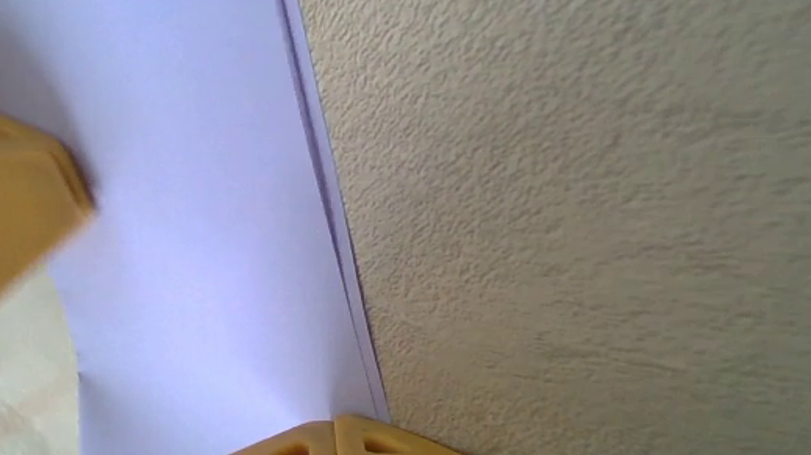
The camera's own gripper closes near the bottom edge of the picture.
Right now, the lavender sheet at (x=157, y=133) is 0.055 m from the gripper tips.
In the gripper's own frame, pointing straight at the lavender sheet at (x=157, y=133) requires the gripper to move up.
